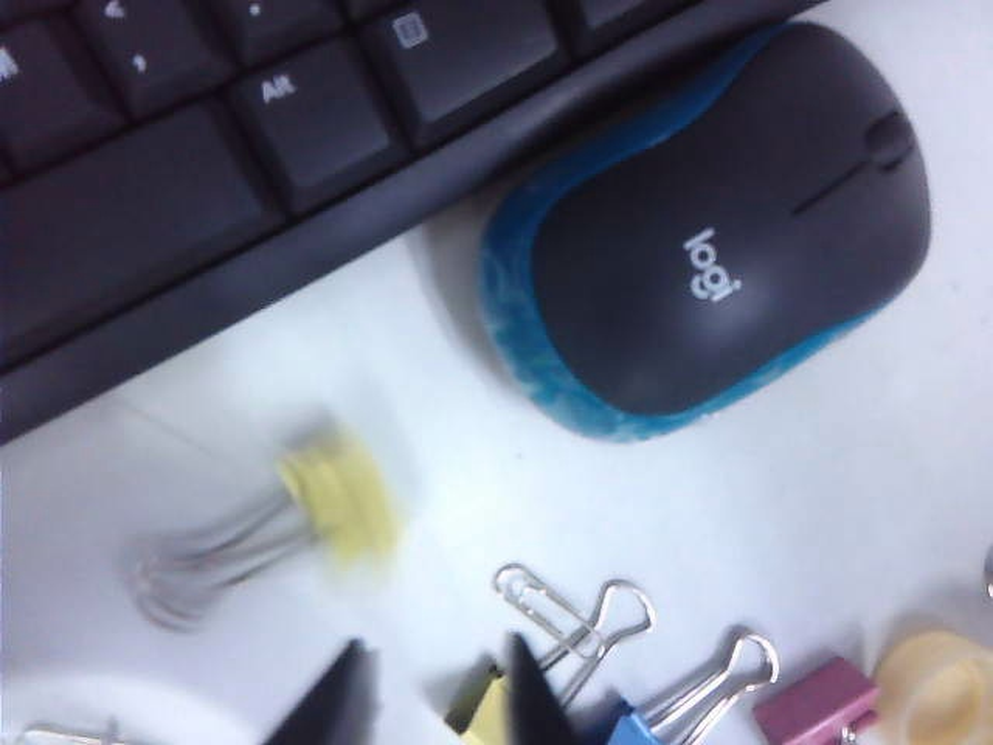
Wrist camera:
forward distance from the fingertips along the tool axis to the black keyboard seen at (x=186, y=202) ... 4.3cm
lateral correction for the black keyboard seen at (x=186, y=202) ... left
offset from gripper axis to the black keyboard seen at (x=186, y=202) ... 4.1cm to the left and 4.9cm up
